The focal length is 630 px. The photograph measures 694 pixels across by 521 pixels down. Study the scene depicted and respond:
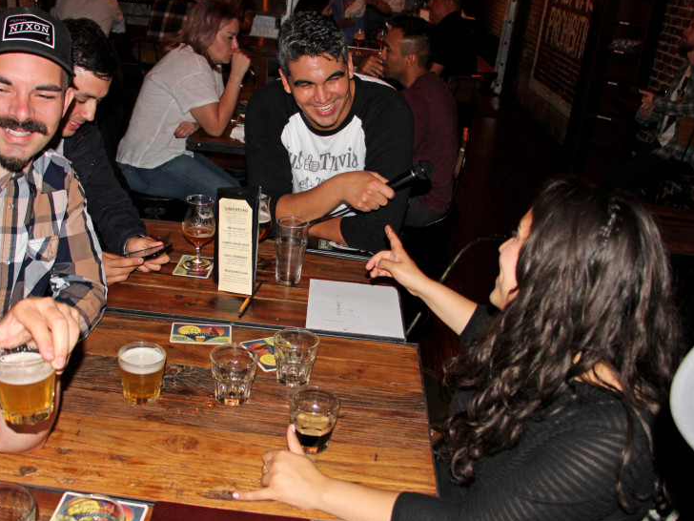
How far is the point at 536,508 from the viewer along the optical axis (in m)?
1.15

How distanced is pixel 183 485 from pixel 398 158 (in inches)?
70.6

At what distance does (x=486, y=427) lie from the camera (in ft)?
4.32

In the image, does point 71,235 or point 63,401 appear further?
point 71,235

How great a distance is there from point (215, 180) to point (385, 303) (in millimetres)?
2192

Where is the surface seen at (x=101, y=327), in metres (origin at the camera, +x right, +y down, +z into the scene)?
(-0.68, 0.18, 1.69)

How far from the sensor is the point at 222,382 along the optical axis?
4.79 ft

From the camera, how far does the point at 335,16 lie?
8507 mm

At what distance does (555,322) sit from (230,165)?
150 inches

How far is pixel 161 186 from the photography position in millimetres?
3844

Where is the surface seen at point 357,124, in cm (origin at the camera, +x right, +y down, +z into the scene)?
(4, -58, 271)

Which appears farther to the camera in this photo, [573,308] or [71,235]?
[71,235]

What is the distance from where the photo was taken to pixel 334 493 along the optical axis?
1190mm

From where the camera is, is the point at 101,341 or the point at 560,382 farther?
the point at 101,341

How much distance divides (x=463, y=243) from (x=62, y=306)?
408cm

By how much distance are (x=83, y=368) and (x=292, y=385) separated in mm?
519

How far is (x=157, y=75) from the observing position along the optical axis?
381 centimetres

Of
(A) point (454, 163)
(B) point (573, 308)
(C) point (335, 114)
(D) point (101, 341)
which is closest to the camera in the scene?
(B) point (573, 308)

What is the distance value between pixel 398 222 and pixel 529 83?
838cm

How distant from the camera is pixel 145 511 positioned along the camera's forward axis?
3.68 ft

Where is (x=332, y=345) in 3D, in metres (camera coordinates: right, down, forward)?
(-0.04, 0.24, 1.73)

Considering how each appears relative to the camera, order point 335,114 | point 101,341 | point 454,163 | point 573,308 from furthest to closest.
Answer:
point 454,163
point 335,114
point 101,341
point 573,308

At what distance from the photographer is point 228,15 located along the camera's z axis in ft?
12.9
